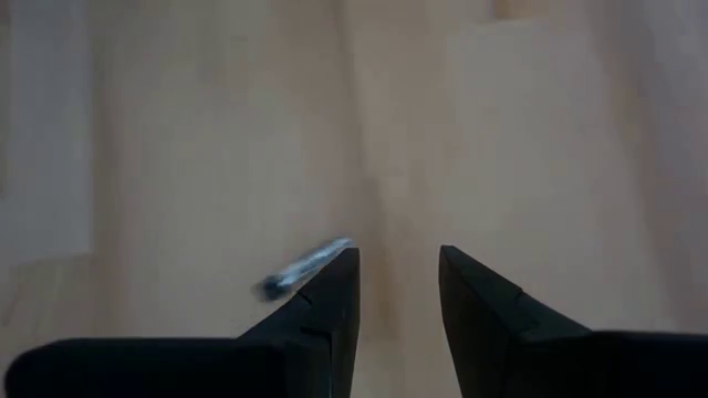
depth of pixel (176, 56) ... 7.3 in
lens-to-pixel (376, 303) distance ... 6.1 in
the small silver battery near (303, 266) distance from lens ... 6.2 in
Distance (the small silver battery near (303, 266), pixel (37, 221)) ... 5.4 in
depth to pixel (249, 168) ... 6.7 in
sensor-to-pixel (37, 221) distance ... 7.0 in
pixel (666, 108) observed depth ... 6.1 in
